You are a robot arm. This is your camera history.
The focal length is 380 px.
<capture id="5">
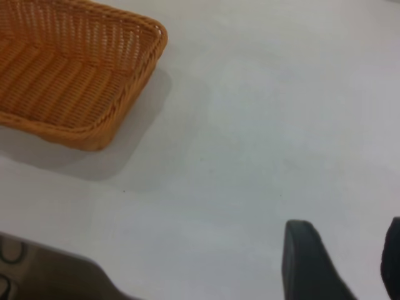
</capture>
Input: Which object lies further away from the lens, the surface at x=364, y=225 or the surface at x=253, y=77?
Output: The surface at x=253, y=77.
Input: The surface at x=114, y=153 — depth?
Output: About 0.477 meters.
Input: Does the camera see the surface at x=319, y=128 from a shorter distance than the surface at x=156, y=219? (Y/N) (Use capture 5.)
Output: N.
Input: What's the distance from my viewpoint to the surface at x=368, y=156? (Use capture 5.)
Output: About 0.492 meters.
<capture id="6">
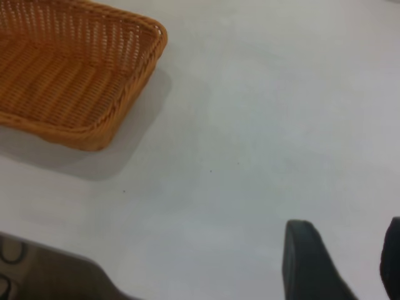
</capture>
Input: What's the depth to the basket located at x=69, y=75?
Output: About 0.521 meters.
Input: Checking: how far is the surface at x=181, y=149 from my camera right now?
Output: About 0.484 meters.
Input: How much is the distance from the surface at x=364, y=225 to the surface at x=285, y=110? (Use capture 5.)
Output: About 0.179 meters.
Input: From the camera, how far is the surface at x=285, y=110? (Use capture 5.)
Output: About 0.523 meters.
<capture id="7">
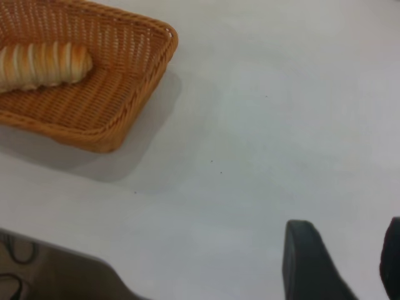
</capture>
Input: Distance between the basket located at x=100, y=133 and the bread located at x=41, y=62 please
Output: About 0.159 meters.
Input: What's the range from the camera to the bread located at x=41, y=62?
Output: About 0.481 meters.
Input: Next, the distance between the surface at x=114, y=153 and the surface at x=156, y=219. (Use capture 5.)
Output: About 0.103 meters.
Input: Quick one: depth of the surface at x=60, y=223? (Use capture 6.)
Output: About 0.429 meters.
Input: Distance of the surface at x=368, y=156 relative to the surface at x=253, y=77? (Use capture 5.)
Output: About 0.188 meters.
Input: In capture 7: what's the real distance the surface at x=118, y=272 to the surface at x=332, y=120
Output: About 0.334 meters.
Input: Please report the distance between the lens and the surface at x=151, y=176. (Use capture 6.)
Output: About 0.463 meters.
